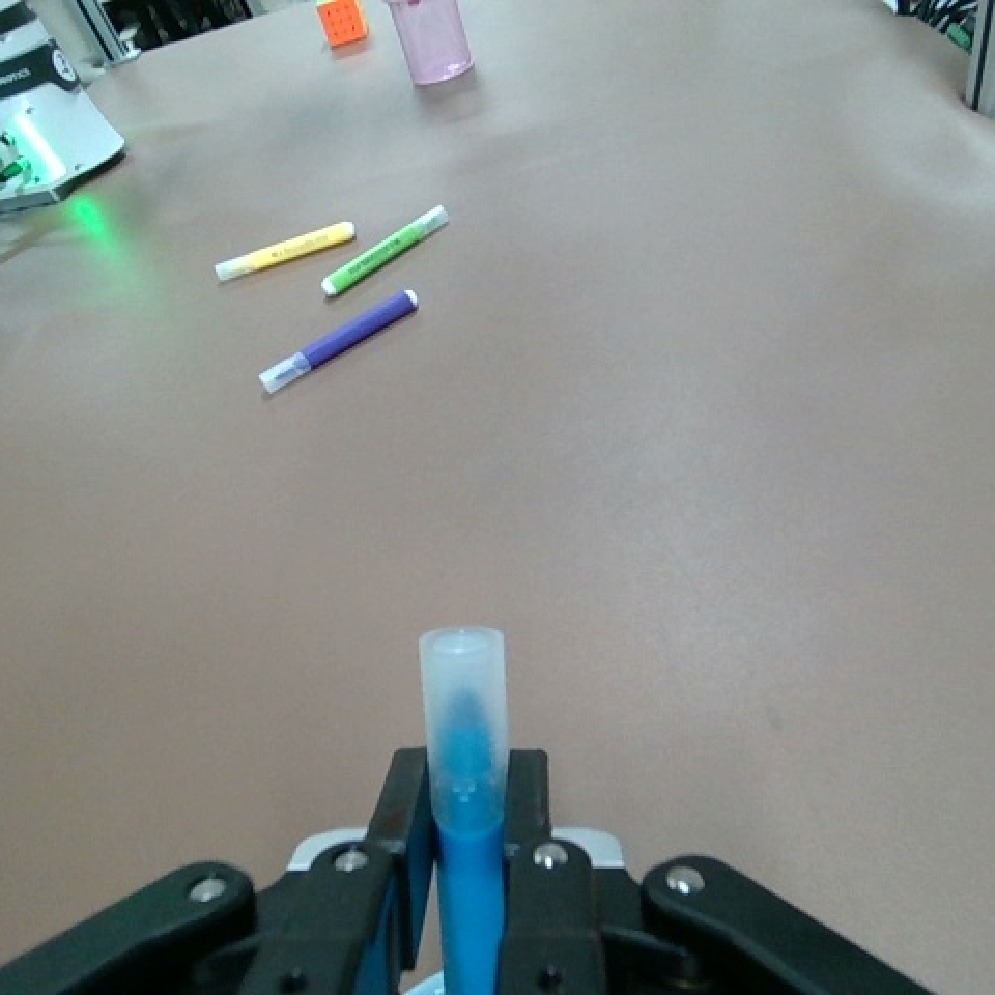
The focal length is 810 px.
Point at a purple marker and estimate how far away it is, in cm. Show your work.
Pixel: (401, 305)
Opposite edges: (264, 384), (415, 296)
Apparent size = sqrt((415 - 264)**2 + (384 - 296)**2) = 175 px
True size ~ 12.9 cm
Depth = focal length * true size / apparent size = 810 * 12.9 / 175 = 59.7 cm
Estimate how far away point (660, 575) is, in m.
0.386
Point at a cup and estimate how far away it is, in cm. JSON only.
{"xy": [432, 36], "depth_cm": 95.5}
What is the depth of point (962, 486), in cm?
38.0
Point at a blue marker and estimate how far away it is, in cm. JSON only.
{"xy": [461, 658], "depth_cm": 14.1}
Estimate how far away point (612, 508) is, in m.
0.422
